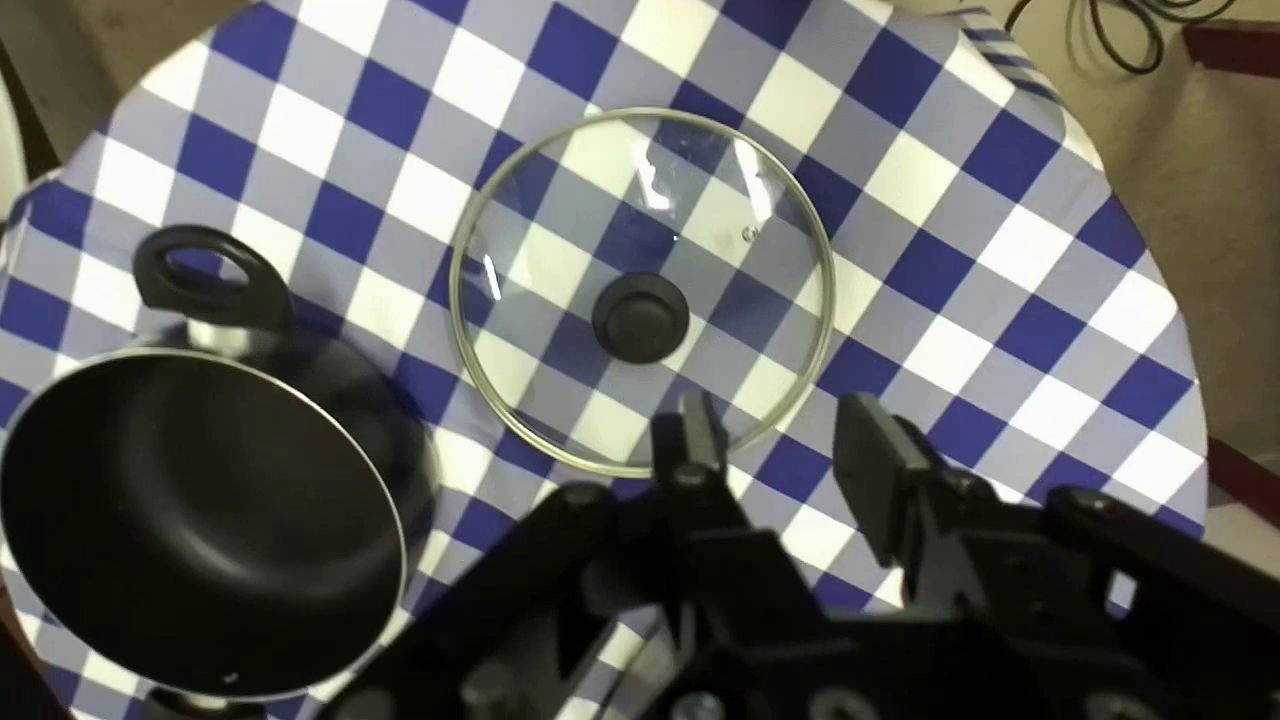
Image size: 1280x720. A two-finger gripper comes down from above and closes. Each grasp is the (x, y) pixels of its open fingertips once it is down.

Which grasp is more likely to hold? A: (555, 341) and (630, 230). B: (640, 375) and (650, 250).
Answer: B

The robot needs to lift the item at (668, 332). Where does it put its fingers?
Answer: [[580, 297], [703, 330]]

